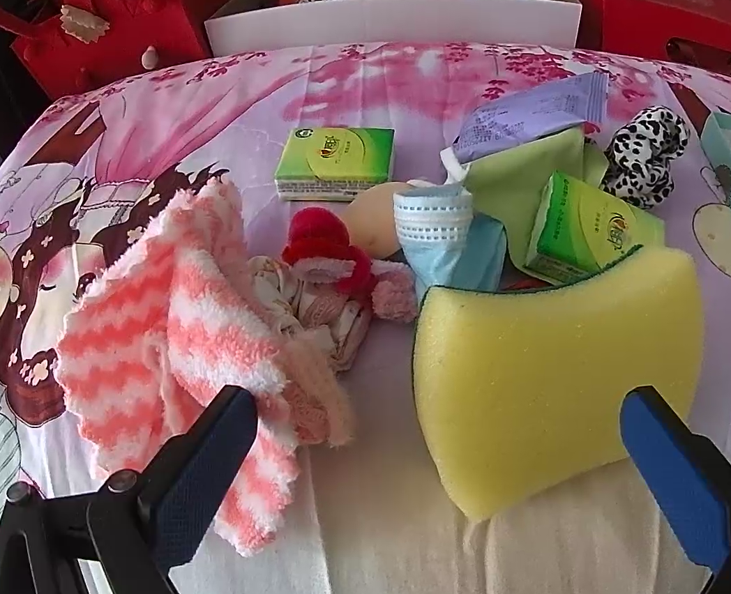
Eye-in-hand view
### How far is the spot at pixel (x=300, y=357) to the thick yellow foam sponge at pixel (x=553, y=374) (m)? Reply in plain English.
That's roughly 0.072 m.

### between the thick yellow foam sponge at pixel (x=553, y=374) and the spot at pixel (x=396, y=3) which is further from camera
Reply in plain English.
The spot at pixel (x=396, y=3) is farther.

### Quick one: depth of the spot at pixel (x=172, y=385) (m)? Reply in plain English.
It's 0.140 m away.

